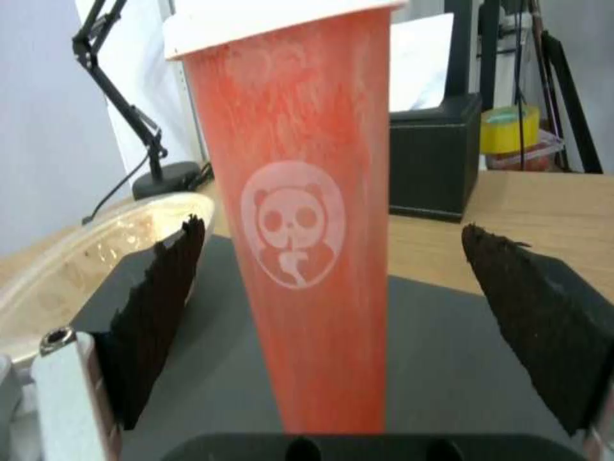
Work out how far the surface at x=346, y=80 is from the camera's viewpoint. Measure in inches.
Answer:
3.7 inches
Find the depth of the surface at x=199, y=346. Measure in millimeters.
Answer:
286 millimeters
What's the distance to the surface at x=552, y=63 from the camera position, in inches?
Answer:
67.1 inches
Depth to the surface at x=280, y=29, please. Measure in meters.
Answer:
0.086 meters
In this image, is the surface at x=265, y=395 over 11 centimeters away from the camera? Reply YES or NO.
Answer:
YES
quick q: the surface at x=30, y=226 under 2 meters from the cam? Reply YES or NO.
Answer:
YES
